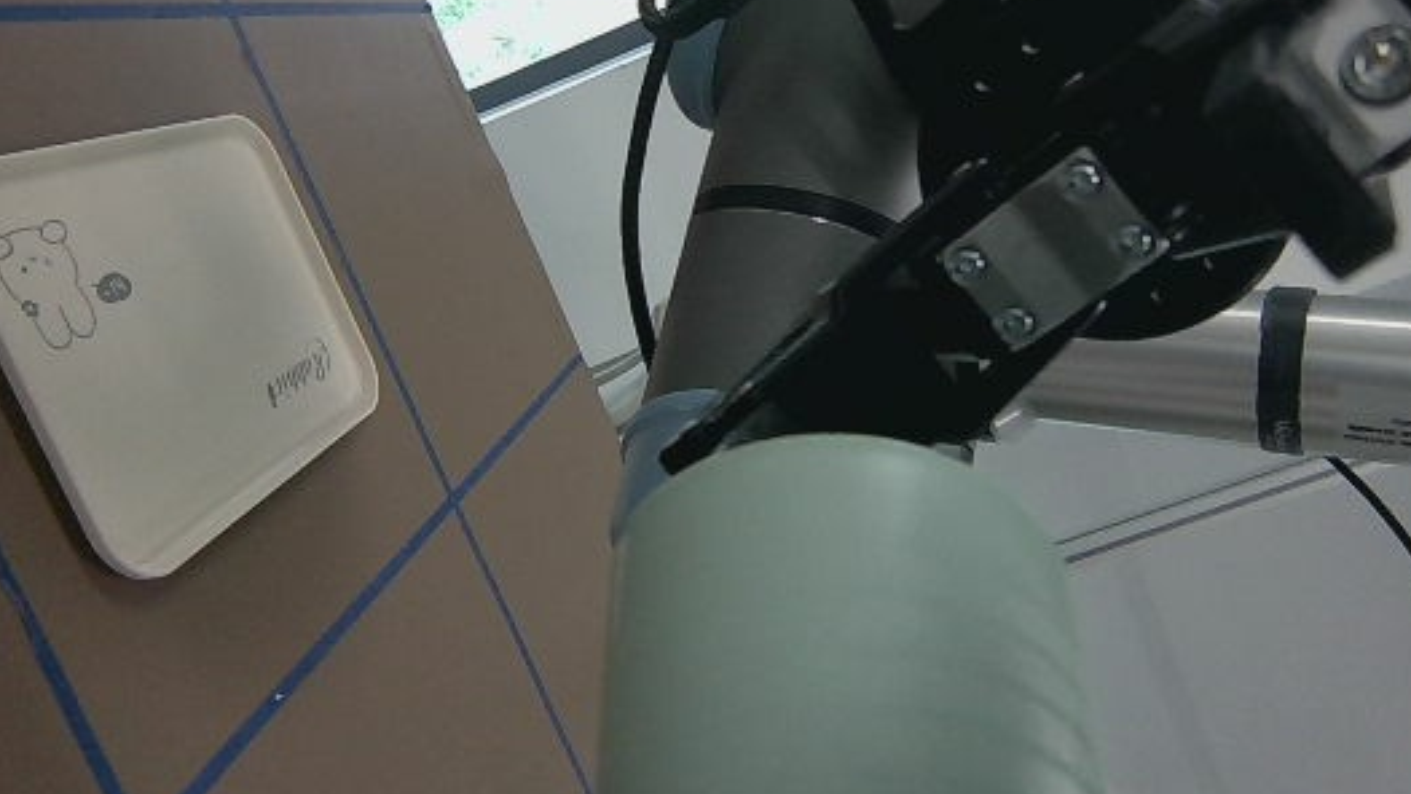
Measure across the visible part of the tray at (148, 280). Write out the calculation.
Real size ≈ 22.6 cm
Opposite edges: (81, 143), (260, 501)
Apparent size = √((260 − 81)² + (501 − 143)²) = 400 px
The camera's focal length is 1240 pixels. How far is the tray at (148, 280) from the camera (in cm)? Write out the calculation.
Distance = focal length × real size ÷ apparent size = 1240 × 22.6 ÷ 400 = 70.1 cm
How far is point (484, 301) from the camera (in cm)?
115.0
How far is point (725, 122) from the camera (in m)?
0.353
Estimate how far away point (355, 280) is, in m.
0.935
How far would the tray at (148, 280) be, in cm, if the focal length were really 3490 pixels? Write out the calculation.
Distance = focal length × real size ÷ apparent size = 3490 × 22.6 ÷ 400 = 197.2 cm
